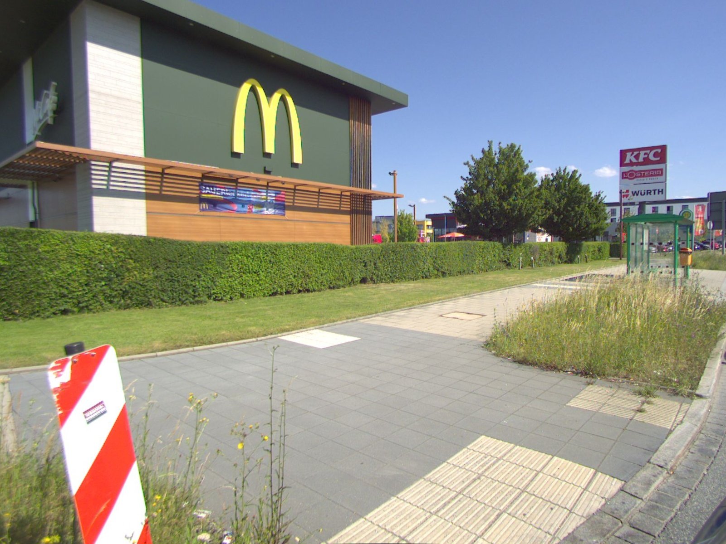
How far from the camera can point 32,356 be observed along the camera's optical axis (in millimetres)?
5908

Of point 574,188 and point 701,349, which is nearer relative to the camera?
point 701,349

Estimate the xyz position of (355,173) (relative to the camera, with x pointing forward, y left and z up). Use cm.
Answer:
(2309, 33, 486)

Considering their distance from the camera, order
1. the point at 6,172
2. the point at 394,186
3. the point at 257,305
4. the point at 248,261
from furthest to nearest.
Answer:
the point at 394,186, the point at 6,172, the point at 248,261, the point at 257,305

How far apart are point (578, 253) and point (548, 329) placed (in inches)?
1075

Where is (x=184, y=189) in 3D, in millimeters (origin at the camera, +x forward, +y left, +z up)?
(16652, 6459, 2895)

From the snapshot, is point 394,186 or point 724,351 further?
point 394,186

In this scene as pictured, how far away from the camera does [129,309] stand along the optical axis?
10039 millimetres

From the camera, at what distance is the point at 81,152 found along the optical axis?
13.4 m

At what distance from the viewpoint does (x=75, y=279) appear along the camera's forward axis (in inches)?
367

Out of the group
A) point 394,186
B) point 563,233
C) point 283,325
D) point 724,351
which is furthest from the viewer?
point 563,233

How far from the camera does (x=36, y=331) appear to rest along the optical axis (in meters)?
7.79

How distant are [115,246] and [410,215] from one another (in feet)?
132

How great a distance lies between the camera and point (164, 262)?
34.2 feet

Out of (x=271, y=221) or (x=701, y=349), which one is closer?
(x=701, y=349)

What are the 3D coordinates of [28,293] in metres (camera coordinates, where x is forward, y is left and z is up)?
(8.89, 6.33, -0.38)

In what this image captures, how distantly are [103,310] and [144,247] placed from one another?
1.50m

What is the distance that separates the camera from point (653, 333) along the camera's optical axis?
21.3 ft

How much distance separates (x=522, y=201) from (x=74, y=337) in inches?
771

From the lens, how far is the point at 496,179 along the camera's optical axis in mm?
22717

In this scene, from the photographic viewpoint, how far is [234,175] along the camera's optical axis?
17.6 metres

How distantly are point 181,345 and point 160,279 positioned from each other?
14.1 feet

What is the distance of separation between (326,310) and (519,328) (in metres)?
4.48
